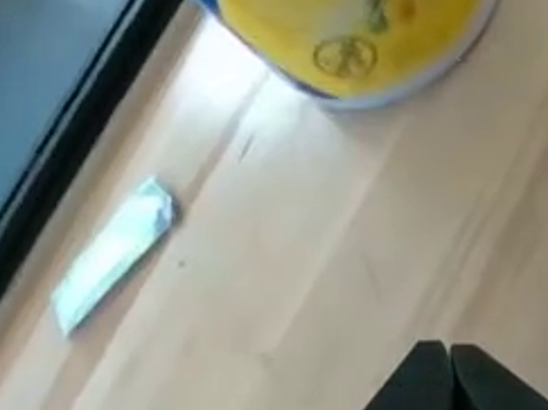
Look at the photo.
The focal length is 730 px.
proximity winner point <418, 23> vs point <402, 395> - point <402, 395>
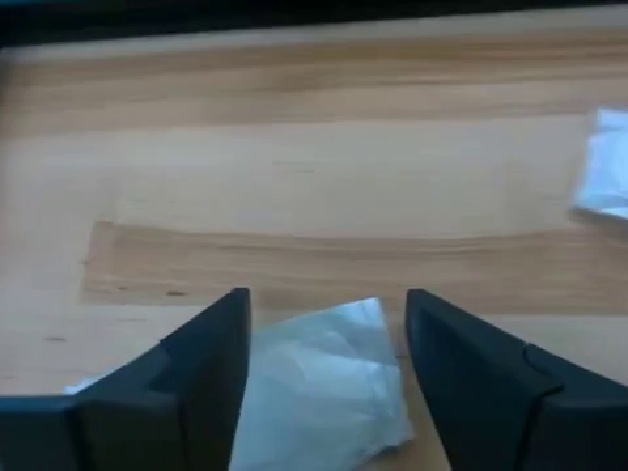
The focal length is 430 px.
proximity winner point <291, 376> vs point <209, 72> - point <291, 376>
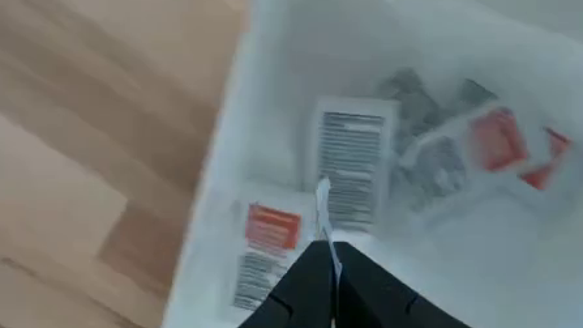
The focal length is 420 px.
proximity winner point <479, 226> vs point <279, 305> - point <279, 305>
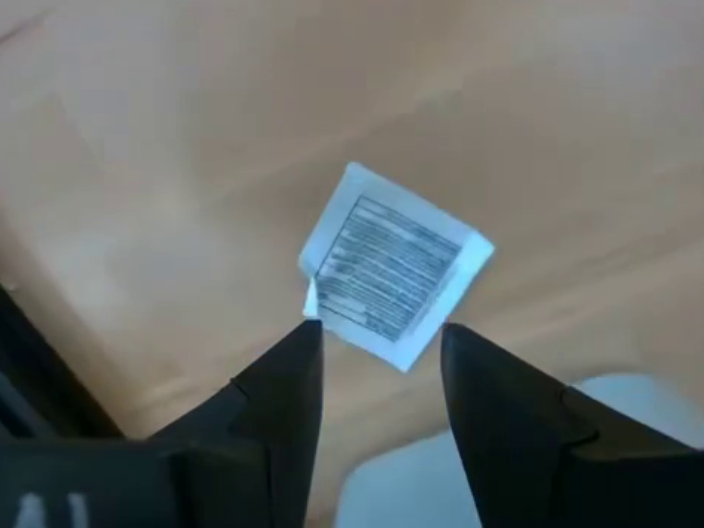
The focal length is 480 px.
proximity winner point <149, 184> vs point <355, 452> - point <149, 184>
